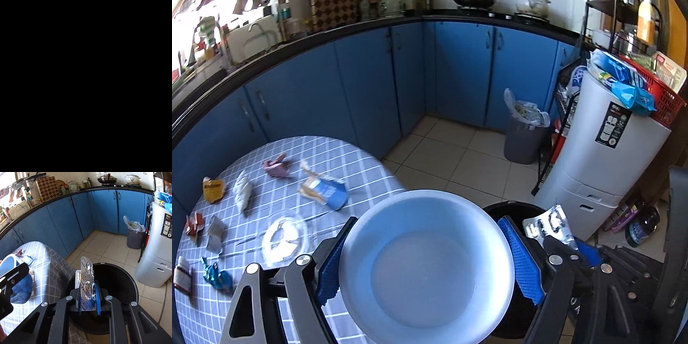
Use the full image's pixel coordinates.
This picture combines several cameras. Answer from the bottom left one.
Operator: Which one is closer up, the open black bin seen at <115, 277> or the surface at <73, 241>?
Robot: the open black bin seen at <115, 277>
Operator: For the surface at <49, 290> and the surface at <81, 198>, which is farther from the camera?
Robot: the surface at <81, 198>
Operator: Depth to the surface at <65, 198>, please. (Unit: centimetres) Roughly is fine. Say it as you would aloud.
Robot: seventy-four centimetres
